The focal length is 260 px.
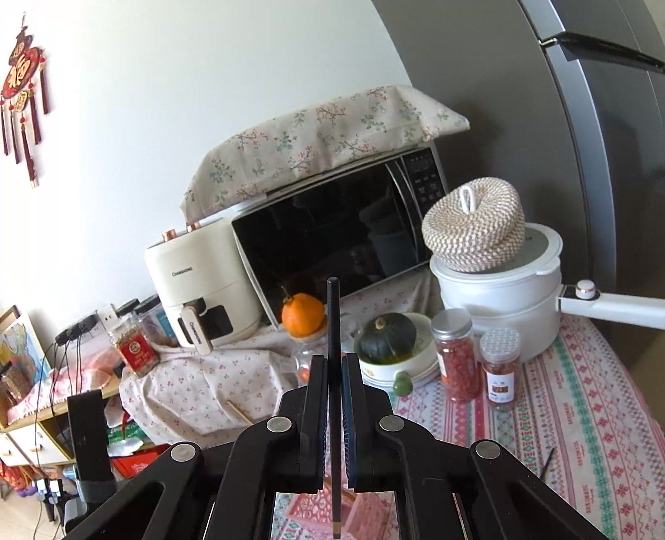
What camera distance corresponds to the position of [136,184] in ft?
2.652

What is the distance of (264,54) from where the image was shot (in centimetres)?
76.3

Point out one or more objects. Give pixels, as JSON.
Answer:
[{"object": "black chopstick", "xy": [334, 324]}]

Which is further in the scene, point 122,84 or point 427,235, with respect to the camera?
point 122,84

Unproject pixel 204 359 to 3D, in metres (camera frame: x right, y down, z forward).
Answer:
(-0.317, 0.195, 0.687)

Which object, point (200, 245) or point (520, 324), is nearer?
point (520, 324)

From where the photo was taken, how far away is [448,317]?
41.4cm

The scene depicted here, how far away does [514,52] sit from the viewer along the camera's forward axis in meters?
0.403

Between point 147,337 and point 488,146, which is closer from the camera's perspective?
point 488,146

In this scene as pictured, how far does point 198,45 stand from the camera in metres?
0.713

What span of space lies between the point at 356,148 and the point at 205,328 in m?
0.521

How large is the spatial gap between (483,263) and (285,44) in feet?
2.925

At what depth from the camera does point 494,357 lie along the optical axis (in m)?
0.351

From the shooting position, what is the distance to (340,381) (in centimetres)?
11.6

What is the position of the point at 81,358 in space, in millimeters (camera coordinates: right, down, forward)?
(-944, 297, 832)

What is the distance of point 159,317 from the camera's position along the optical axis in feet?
2.460

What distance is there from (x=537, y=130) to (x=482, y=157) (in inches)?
8.75

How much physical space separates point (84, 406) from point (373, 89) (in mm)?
669
